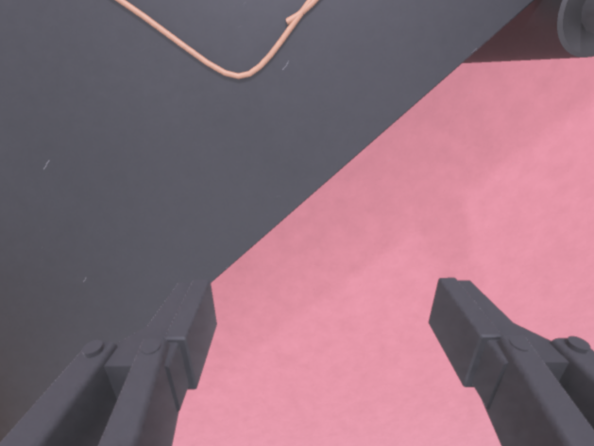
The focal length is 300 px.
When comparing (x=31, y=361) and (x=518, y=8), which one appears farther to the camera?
(x=31, y=361)

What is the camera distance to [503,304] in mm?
1314

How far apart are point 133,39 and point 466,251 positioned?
1.238 metres

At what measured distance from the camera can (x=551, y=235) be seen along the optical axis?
116.8cm

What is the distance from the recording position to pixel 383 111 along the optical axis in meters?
0.353

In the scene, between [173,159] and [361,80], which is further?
[173,159]

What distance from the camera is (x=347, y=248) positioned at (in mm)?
1149

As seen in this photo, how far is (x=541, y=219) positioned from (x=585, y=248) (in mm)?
267

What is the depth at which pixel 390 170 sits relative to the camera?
3.347 feet

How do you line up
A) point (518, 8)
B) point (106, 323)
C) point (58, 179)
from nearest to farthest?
1. point (518, 8)
2. point (58, 179)
3. point (106, 323)

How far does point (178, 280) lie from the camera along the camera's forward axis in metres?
0.443

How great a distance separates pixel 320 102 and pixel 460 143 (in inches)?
32.62

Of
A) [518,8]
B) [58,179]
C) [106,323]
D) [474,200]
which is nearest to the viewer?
[518,8]

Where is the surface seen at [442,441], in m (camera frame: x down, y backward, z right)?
(1.270, -1.766, 0.845)

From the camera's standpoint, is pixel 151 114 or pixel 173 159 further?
pixel 173 159

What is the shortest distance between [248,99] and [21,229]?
0.344 metres

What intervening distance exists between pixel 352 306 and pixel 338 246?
30.7 centimetres

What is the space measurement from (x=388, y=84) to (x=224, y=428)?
184.2 centimetres

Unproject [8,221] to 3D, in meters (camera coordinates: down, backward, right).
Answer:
(-0.002, -0.389, -0.372)

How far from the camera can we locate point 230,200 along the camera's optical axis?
0.392m

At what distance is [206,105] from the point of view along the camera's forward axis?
340 mm

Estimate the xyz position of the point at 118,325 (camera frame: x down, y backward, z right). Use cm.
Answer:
(16.1, -47.5, -28.0)

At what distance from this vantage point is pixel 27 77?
12.58 inches
